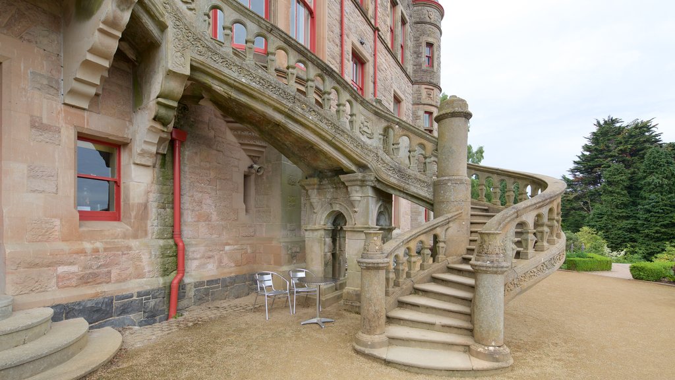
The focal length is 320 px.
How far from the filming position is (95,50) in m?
4.29

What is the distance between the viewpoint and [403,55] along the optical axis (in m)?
15.8

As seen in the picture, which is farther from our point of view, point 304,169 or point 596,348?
point 304,169

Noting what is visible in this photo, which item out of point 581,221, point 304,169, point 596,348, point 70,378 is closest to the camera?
point 70,378

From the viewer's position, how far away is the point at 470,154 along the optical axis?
33.4m

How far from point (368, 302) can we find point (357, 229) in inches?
94.9

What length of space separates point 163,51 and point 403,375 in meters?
5.28

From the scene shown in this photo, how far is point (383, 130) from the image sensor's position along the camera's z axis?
694 cm

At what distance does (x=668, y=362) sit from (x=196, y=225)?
769 centimetres

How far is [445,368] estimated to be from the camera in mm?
3672

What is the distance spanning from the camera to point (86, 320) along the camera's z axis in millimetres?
4570

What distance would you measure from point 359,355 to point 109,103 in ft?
17.8

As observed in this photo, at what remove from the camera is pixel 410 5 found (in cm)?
1702

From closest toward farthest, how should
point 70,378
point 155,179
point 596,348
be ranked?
point 70,378 < point 596,348 < point 155,179

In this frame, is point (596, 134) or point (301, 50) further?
point (596, 134)

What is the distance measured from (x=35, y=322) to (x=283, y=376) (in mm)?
2849

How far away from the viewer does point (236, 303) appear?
22.0 feet

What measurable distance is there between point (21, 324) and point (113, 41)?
11.8 feet

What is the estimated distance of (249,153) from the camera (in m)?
7.54

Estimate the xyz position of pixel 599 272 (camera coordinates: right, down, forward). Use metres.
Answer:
(10.22, 3.23, 12.48)

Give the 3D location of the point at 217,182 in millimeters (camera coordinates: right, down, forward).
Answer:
(-2609, -165, 6977)

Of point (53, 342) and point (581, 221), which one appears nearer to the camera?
point (53, 342)

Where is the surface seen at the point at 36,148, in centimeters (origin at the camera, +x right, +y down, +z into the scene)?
(-409, -57, 435)
